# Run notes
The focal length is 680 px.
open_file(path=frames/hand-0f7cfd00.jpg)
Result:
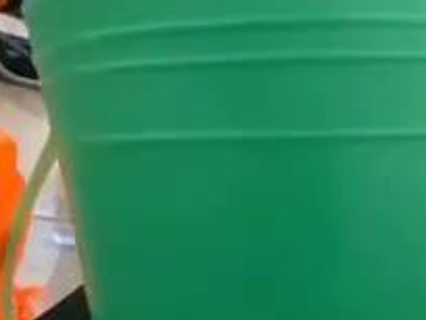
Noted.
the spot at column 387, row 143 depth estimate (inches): 2.5
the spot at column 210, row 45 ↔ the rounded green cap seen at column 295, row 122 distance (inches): 0.4
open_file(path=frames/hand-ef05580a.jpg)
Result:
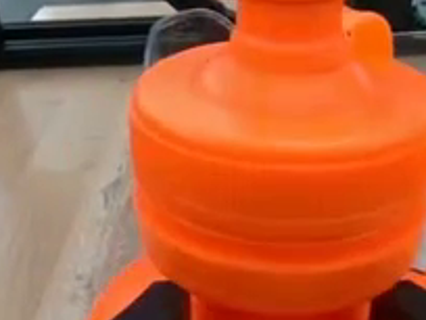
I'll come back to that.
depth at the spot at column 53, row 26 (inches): 25.1
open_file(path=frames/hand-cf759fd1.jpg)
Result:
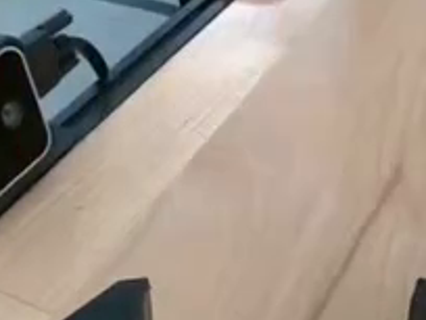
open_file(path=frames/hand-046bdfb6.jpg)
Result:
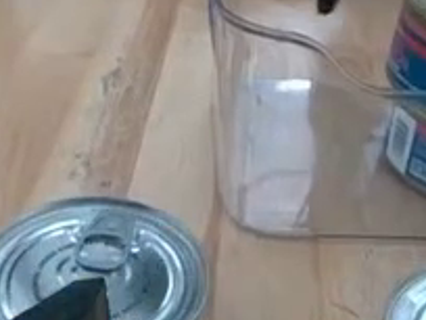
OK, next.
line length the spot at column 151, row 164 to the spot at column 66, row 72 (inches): 5.1
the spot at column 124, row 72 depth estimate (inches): 18.7
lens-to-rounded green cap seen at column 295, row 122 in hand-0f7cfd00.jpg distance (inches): 2.5
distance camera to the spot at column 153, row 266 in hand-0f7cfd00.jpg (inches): 2.7
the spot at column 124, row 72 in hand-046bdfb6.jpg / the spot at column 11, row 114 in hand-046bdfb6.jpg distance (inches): 3.5
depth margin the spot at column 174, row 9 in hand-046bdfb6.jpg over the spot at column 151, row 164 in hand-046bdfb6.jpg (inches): 7.6
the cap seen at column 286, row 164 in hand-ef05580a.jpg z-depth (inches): 3.1
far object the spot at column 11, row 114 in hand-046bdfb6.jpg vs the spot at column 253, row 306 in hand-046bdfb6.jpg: spot at column 11, row 114 in hand-046bdfb6.jpg
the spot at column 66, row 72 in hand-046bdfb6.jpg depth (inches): 18.6
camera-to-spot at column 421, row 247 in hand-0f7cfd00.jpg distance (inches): 2.6
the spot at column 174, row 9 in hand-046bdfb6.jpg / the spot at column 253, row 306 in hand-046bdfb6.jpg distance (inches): 13.1
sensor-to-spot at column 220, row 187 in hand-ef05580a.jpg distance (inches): 3.3
